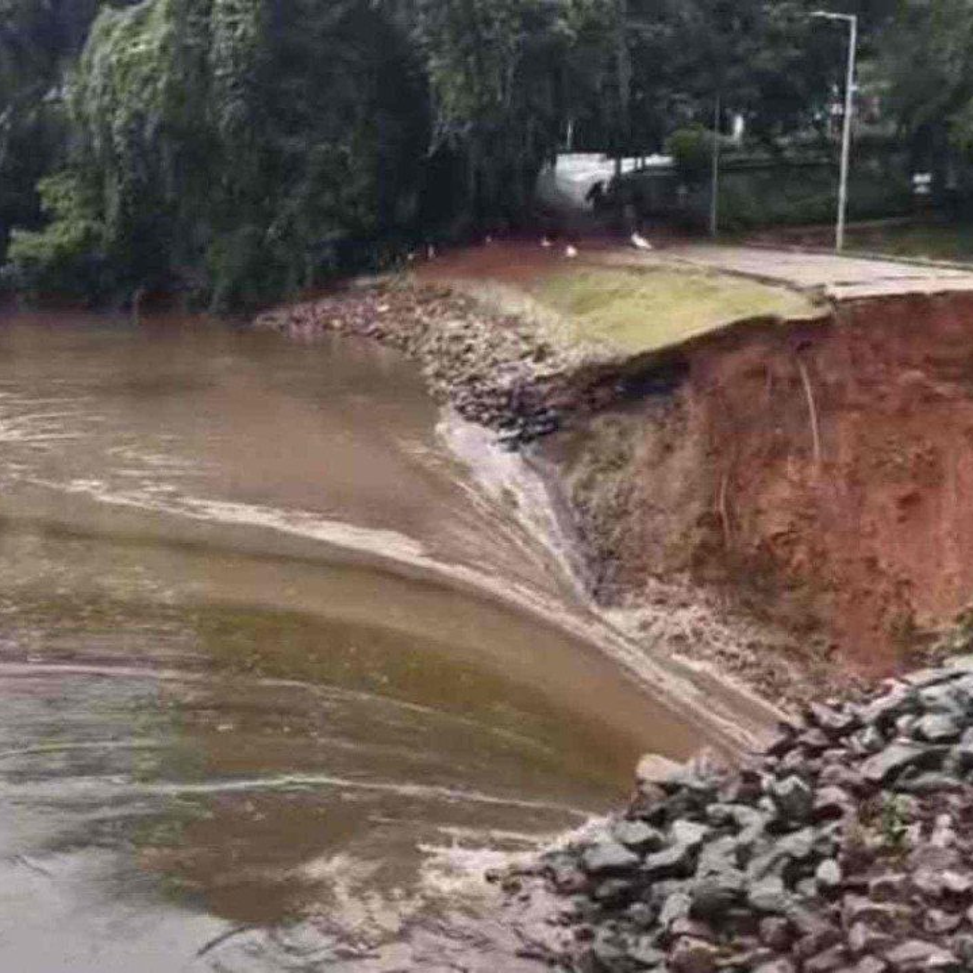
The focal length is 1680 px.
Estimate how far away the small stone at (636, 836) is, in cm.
712.9
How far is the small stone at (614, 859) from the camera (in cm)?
698.8
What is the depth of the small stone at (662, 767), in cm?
779.3
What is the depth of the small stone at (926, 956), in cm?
551.6
